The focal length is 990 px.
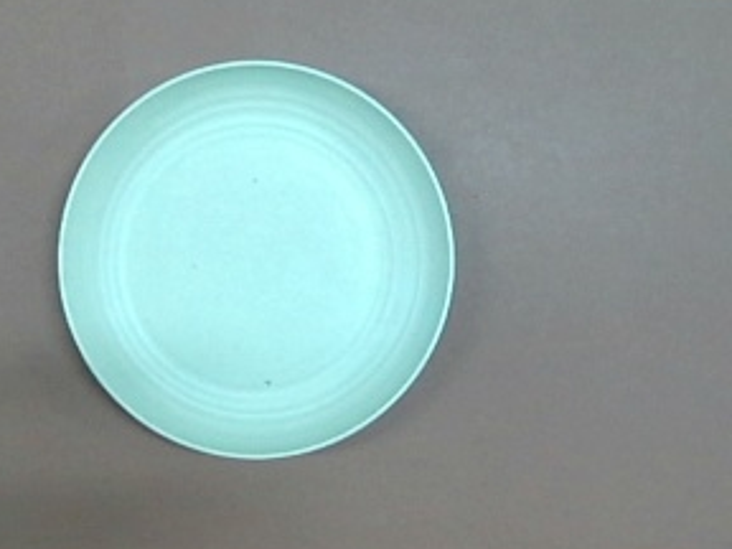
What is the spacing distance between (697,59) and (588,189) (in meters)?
0.10

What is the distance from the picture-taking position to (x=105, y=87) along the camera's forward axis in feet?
1.86

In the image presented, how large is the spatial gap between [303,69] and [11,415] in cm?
26.3

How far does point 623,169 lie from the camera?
600mm

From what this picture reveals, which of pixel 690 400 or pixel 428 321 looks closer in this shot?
pixel 428 321

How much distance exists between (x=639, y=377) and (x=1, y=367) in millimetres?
383

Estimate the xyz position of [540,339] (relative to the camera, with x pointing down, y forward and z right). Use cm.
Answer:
(4.0, 59.8, 10.3)

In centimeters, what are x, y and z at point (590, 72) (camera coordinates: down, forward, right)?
(-11.6, 59.7, 12.9)

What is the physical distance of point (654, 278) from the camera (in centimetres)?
60.4

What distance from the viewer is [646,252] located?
60.3 cm

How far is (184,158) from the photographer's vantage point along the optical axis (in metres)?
0.57

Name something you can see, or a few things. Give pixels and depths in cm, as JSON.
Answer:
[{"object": "green plate", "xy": [252, 257], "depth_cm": 57.5}]

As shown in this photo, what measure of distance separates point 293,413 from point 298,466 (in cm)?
3.7

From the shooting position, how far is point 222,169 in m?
0.57

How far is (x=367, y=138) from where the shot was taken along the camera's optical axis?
1.879 ft

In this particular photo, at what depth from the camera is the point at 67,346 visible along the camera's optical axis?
0.57 metres

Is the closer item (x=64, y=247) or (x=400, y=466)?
(x=64, y=247)
